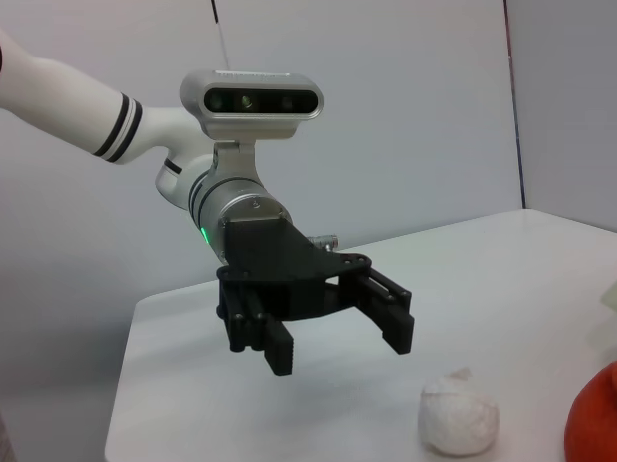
Range to the orange? Answer: 34.7 centimeters
Give me the depth of the point at (544, 337). Answer: 52.9 centimeters
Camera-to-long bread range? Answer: No long bread in this image
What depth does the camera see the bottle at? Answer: Not in the image
Find the paper ball. Give the pixel, then the depth in cm. Answer: (458, 418), 39.5 centimeters
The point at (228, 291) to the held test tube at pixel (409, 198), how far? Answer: Held test tube not visible
What distance separates the point at (404, 52) from the camera? Answer: 87.8 centimeters
